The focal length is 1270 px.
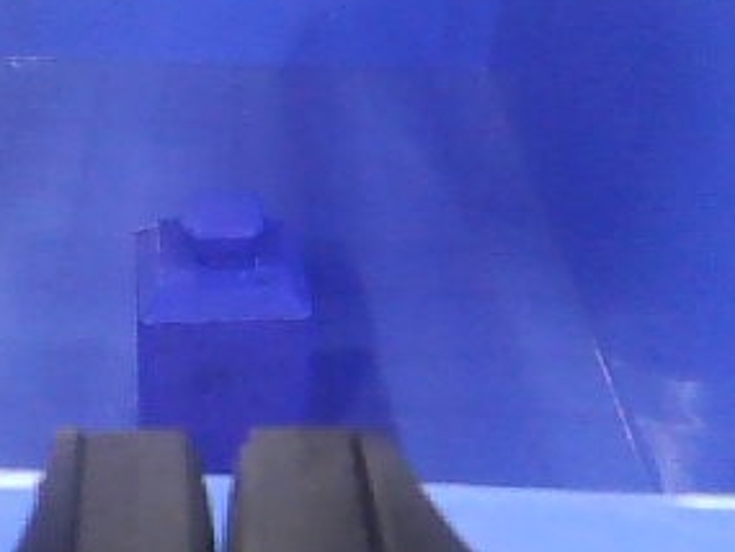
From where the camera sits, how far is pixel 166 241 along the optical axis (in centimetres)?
34.3

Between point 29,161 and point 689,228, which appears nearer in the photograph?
point 689,228

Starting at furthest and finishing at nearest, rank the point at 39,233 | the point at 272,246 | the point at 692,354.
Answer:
the point at 39,233 > the point at 692,354 > the point at 272,246

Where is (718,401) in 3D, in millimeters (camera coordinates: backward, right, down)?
(-353, 91, 32)

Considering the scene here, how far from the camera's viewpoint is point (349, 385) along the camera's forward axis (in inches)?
16.40

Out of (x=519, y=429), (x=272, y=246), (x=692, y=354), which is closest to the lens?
(x=272, y=246)

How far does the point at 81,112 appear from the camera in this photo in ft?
1.800

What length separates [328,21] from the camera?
59.3 cm

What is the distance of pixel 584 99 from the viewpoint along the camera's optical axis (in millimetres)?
471

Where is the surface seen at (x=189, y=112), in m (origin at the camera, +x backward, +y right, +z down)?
(-0.557, -0.079, -0.073)

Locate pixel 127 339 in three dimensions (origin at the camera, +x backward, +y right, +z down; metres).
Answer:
(-0.424, -0.081, 0.022)

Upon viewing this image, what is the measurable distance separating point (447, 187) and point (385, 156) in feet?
0.107

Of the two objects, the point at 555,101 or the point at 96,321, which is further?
the point at 555,101

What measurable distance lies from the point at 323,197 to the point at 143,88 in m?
0.119

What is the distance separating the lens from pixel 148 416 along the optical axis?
1.121 feet

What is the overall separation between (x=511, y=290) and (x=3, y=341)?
0.181 metres

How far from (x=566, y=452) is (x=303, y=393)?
0.312 feet

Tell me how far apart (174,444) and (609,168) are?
0.357 metres

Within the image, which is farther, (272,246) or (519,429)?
(519,429)

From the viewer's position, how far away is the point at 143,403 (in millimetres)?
340

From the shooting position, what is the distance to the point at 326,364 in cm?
42.4

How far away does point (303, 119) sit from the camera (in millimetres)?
561

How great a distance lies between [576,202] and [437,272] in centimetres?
5.6
